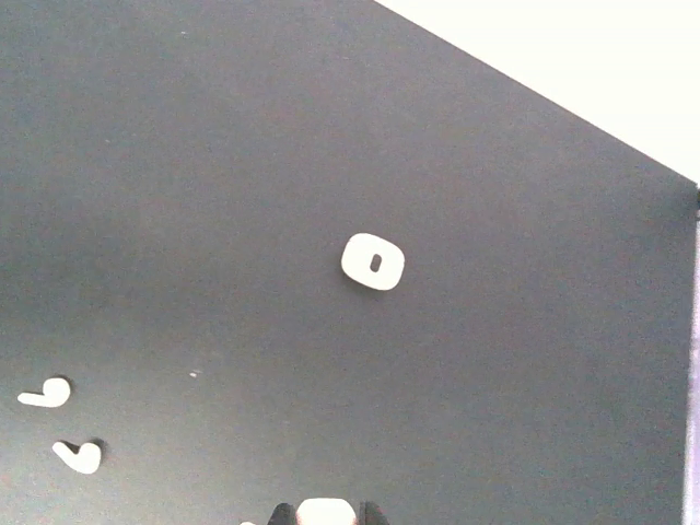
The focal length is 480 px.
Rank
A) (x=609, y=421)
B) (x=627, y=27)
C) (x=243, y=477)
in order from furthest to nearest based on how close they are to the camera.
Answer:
(x=627, y=27)
(x=609, y=421)
(x=243, y=477)

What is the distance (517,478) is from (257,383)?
0.816ft

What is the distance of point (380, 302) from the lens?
44.3 cm

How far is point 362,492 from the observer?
38.1 cm

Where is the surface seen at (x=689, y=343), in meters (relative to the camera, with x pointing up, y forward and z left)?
(-0.092, 0.556, -0.381)

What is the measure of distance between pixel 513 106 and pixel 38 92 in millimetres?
516

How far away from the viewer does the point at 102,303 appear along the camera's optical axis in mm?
361

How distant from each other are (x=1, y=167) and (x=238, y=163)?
198 mm

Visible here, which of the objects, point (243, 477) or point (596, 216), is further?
point (596, 216)

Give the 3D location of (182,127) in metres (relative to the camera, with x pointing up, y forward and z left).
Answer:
(0.127, 0.436, 0.159)

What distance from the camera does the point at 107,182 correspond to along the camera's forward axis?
1.295 feet

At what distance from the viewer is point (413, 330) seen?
0.445 metres

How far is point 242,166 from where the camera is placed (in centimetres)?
44.3

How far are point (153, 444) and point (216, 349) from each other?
8.4 cm

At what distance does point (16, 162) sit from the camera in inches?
14.75

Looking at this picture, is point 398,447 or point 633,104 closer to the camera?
point 398,447

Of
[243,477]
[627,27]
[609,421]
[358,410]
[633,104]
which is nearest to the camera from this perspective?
[243,477]

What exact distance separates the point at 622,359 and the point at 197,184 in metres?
0.469

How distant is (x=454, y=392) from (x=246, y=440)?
0.191 m

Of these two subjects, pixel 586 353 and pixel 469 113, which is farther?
pixel 469 113

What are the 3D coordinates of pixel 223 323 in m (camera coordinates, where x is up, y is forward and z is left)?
(-0.051, 0.389, 0.106)

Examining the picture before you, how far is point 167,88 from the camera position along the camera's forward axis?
17.50 inches

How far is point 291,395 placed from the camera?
1.270 feet
